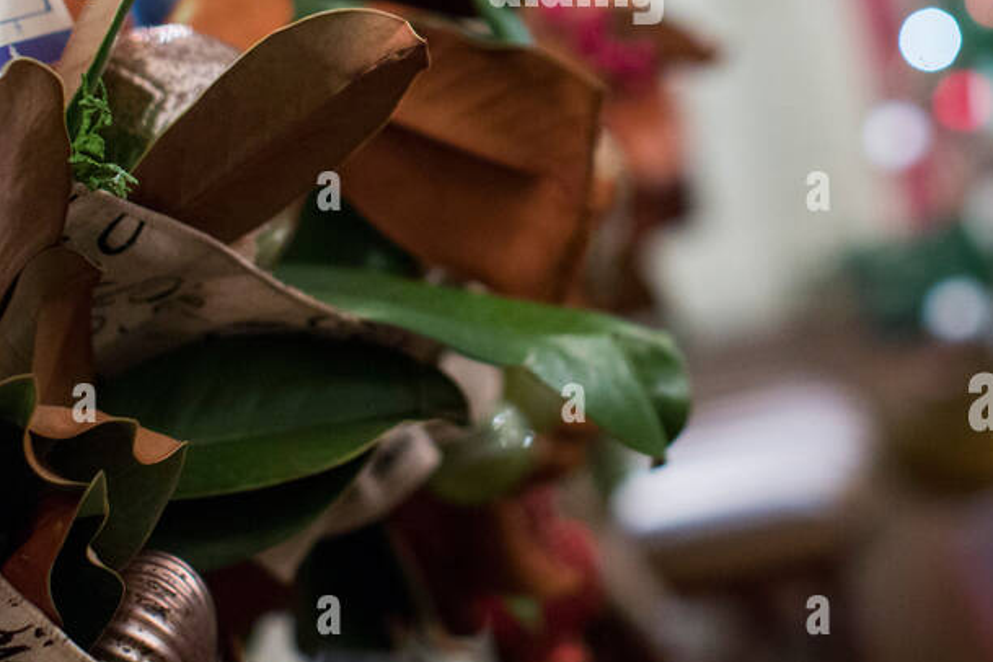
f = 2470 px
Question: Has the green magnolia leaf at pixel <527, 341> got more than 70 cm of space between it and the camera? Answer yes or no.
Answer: Yes

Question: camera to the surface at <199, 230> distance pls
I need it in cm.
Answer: 81.9 cm

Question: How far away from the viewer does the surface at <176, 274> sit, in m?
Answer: 0.816 m

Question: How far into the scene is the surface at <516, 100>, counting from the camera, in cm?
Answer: 92.8 cm

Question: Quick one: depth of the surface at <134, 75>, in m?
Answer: 0.852 m

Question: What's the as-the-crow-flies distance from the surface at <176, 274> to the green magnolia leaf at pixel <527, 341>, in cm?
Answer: 12.7 cm

